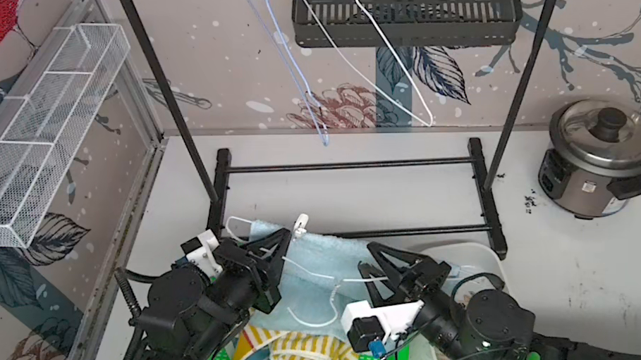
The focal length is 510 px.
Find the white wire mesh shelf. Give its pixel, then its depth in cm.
(3, 201), 71.7 cm
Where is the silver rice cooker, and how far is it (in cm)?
(603, 152), 94.5 cm
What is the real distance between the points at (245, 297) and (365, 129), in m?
0.707
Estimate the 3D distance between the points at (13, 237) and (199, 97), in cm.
62.5
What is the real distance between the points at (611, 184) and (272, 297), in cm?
65.8
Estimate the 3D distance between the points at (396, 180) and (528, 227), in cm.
29.6
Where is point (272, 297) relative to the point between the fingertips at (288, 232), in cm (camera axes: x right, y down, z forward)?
-1.2, 7.9, -5.5
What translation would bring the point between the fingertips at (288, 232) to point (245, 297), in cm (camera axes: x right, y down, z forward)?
-4.0, 7.0, -9.0
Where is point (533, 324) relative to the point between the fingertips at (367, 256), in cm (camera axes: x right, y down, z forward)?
17.0, 4.5, -15.5
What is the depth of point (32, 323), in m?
0.854
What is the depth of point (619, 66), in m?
1.161
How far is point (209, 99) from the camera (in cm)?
122.3
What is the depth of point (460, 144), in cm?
122.0
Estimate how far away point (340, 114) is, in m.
1.257
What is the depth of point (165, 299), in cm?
54.0
